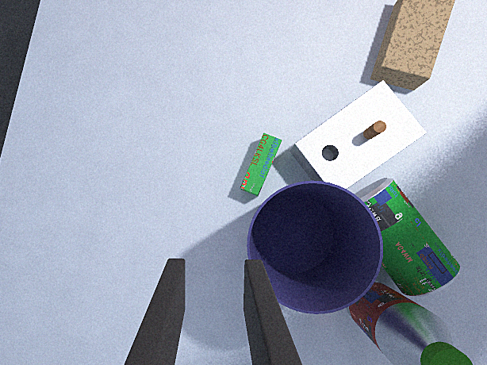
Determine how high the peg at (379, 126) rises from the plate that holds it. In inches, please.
roughly 1.2 inches

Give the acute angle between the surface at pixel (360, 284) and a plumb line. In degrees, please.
roughly 0°

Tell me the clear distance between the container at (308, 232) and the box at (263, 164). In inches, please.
roughly 0.4 inches

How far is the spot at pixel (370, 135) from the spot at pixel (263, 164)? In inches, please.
roughly 4.8 inches

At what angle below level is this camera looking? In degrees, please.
roughly 85°

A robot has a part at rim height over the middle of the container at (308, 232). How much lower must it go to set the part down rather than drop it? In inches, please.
roughly 5.7 inches

